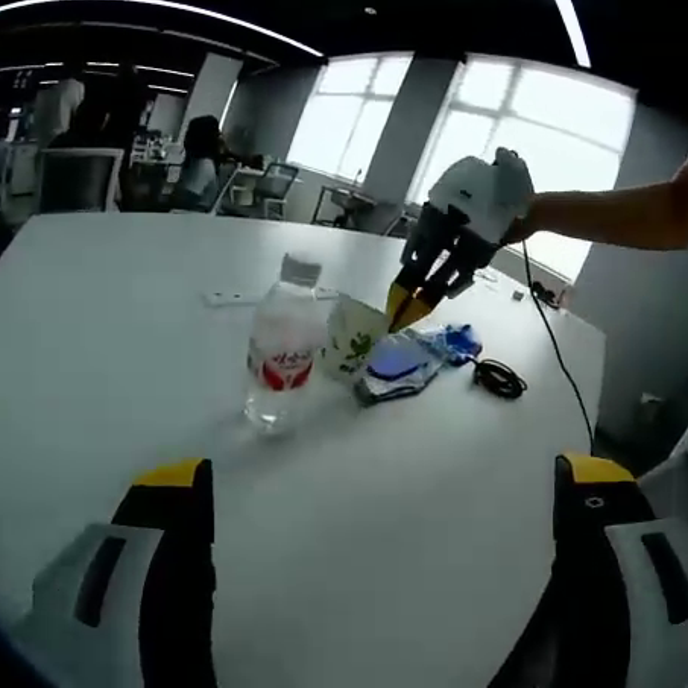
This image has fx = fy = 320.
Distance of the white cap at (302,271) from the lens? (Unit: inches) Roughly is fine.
9 inches.

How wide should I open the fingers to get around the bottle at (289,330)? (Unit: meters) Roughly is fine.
0.06 meters.

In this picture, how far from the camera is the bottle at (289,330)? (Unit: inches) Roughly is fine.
10 inches.

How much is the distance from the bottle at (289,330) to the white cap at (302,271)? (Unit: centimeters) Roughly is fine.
5 centimeters.

